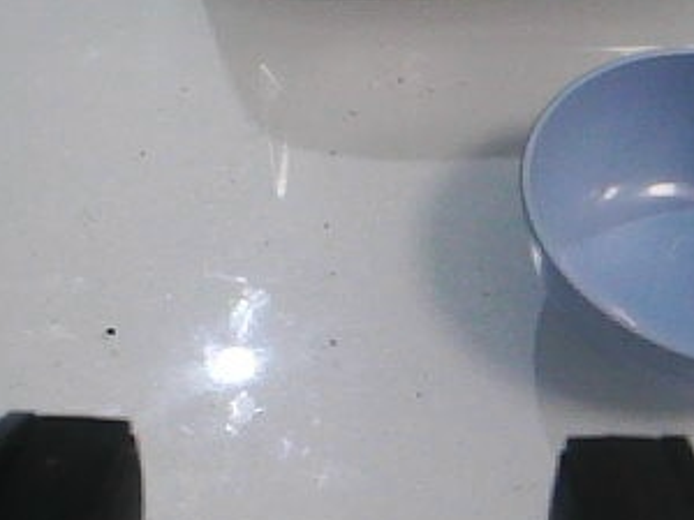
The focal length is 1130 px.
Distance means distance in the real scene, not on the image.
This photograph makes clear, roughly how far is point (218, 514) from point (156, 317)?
0.08 meters

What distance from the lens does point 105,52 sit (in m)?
0.48

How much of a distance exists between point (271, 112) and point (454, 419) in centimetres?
15.7

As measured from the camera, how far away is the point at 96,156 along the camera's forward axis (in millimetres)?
449

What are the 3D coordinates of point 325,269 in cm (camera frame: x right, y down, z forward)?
(-0.8, 0.3, 41.7)

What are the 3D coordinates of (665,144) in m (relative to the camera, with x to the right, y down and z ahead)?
(0.120, -0.044, 0.425)

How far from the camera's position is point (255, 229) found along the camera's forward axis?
0.43 meters

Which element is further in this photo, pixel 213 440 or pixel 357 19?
pixel 357 19

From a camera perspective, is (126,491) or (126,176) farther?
(126,176)

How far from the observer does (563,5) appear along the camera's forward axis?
19.85 inches

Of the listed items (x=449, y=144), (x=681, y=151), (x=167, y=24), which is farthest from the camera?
(x=167, y=24)

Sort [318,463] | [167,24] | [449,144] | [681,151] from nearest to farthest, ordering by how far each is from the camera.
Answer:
[318,463]
[681,151]
[449,144]
[167,24]

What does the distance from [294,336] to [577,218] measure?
0.11 m

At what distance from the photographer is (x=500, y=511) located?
361 millimetres

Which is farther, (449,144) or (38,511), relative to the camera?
(449,144)

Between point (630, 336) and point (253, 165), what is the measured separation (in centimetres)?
17.4

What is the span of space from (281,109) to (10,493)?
37.4 cm

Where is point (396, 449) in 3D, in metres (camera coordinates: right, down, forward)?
(0.016, 0.062, 0.373)

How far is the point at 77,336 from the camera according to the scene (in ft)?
1.31

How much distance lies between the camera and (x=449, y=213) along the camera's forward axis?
0.43 m

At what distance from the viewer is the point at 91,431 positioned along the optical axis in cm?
11.0

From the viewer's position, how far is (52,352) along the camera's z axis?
0.39 meters

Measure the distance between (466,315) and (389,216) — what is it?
5.3cm
